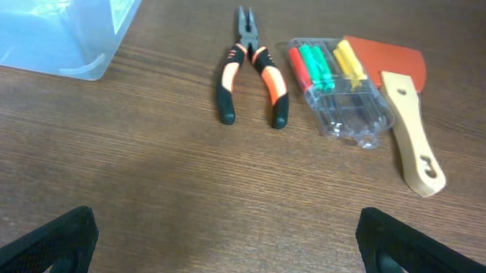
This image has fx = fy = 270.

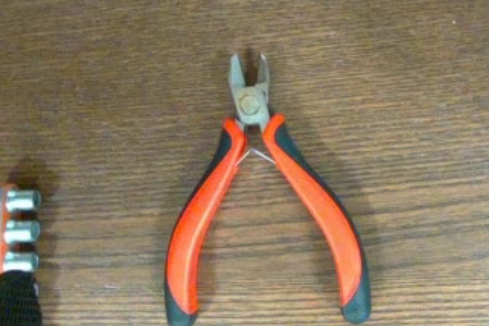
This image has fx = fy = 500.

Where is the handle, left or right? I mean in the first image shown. Right
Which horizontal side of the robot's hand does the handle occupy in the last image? Right
